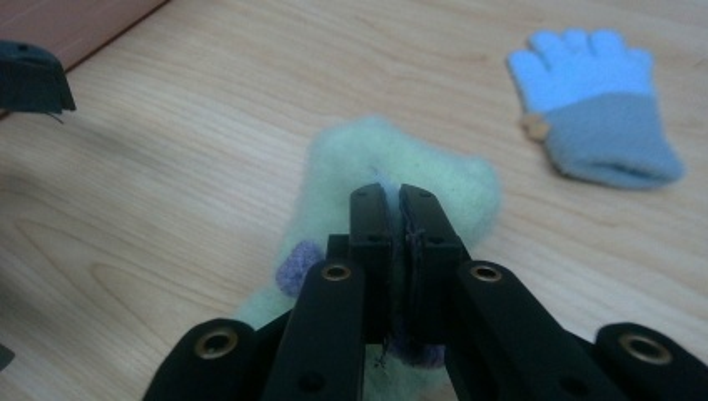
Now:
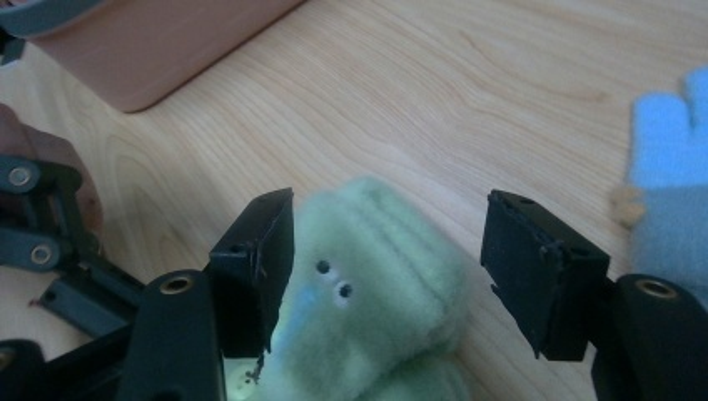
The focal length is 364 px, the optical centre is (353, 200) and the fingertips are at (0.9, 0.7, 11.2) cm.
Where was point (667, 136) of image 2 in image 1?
[538, 76]
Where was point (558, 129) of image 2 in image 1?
[465, 83]
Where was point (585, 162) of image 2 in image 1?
[493, 104]
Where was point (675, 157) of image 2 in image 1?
[550, 89]
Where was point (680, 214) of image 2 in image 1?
[573, 123]
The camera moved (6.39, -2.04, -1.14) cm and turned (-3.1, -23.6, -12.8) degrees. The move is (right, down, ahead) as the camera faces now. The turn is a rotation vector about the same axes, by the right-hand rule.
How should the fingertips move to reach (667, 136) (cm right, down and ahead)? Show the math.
Same point in image 1: (538, 76)
Lens distortion: small
With the camera's turn undone = (538, 76) rotated by (3.1, 23.6, 12.8) degrees = (846, 81)
Shift in x = 846 - 667 = 179 px
Pixels from centre = 846 - 353 = 493 px
Depth = (focal length * move right - pixels from centre * move ahead) / shift = (364 * 6.39 - 493 * (-1.14)) / 179 = (2325.96 - (-562.02)) / 179 = 2887.98 / 179 = 16.1 cm
Right of the camera = (x - centre x) * depth / focal length = (667 - 353) * 16.1 / 364 = 13.9 cm
Down from the camera = (y - centre y) * depth / focal length = (136 - 200) * 16.1 / 364 = -2.8 cm
From the fingertips = (right, down, depth) - fingertips = (13.9, -2.8, 16.1) - (0.9, 0.7, 11.2) = (13.0, -3.5, 4.9) cm
Between the fingers? no
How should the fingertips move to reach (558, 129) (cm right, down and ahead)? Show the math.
Same point in image 1: (465, 83)
Lens distortion: small
With the camera's turn undone = (465, 83) rotated by (3.1, 23.6, 12.8) degrees = (707, 81)
Shift in x = 707 - 558 = 149 px
Pixels from centre = 707 - 353 = 354 px
Depth = (focal length * move right - pixels from centre * move ahead) / shift = (364 * 6.39 - 354 * (-1.14)) / 149 = (2325.96 - (-403.56)) / 149 = 2729.52 / 149 = 18.3 cm
Right of the camera = (x - centre x) * depth / focal length = (558 - 353) * 18.3 / 364 = 10.3 cm
Down from the camera = (y - centre y) * depth / focal length = (129 - 200) * 18.3 / 364 = -3.6 cm
From the fingertips = (right, down, depth) - fingertips = (10.3, -3.6, 18.3) - (0.9, 0.7, 11.2) = (9.4, -4.3, 7.1) cm
Between the fingers? no
